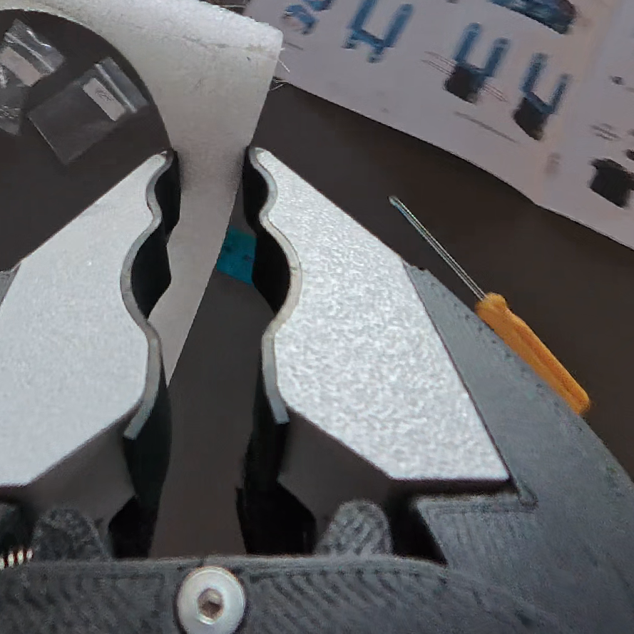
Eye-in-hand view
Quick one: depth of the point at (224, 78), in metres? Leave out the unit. 0.130
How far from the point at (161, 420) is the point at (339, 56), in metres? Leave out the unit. 0.311
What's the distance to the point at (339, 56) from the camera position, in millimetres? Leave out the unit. 334
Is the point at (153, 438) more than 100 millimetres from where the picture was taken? no
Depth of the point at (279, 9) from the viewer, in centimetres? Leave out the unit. 33.1
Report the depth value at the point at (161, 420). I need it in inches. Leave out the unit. 3.0
